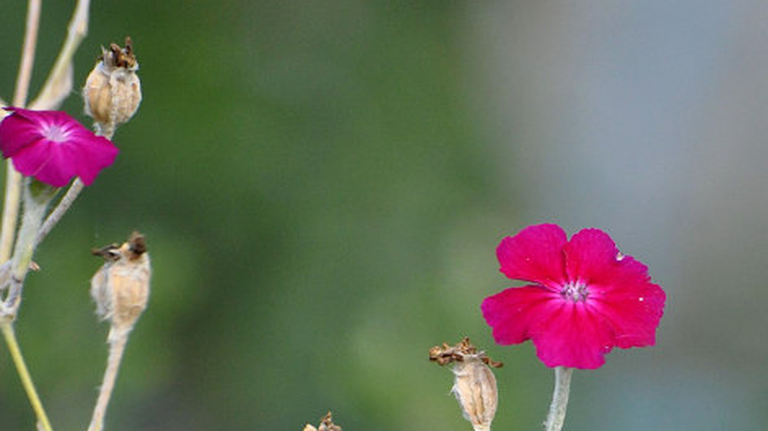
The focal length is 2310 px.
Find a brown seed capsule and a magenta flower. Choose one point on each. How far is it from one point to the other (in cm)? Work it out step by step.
Brown seed capsule: at (122, 282), depth ≈ 37.9 cm
Magenta flower: at (573, 296), depth ≈ 40.2 cm
Gap across the image ≈ 7.5 cm
Depth gap = 40.2 - 37.9 = 2.3 cm
Total distance = √(gap across the image² + depth gap²) = √(7.5² + 2.3²) = 7.8 cm
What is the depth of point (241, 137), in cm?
120.7
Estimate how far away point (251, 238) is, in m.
1.219
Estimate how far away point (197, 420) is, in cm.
117.9
